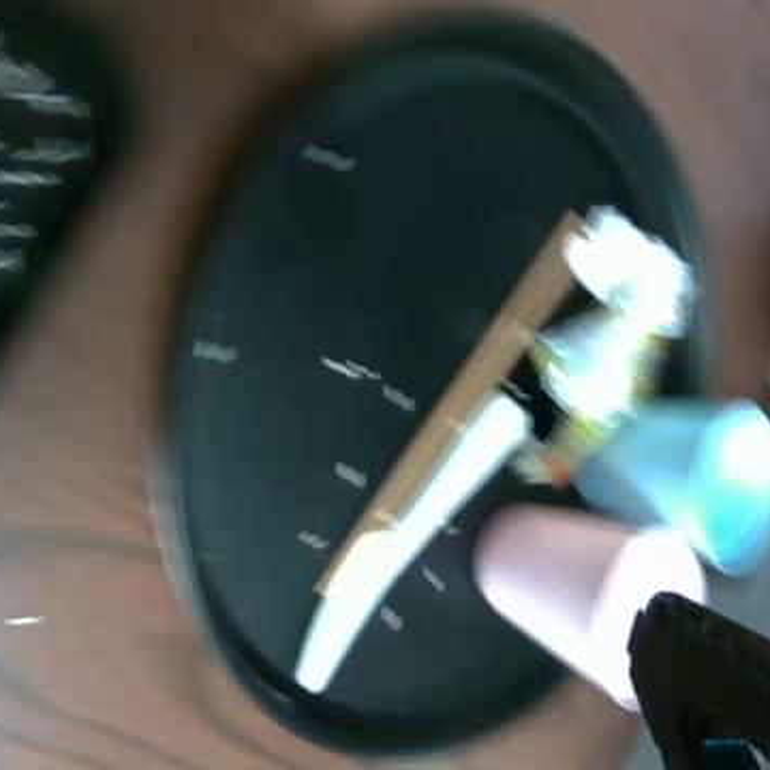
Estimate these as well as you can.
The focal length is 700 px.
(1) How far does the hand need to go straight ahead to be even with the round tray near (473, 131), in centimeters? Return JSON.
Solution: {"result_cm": 28}
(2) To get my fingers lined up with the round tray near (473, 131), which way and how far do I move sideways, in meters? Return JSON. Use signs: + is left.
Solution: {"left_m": -0.08}
